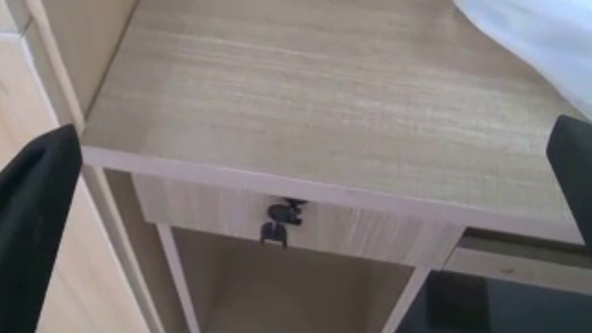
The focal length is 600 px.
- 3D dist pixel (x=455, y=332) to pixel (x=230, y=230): 70.1 centimetres
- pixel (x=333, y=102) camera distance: 48.8 centimetres
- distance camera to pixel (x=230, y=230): 53.6 centimetres
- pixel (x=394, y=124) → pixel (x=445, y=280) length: 74.7 centimetres
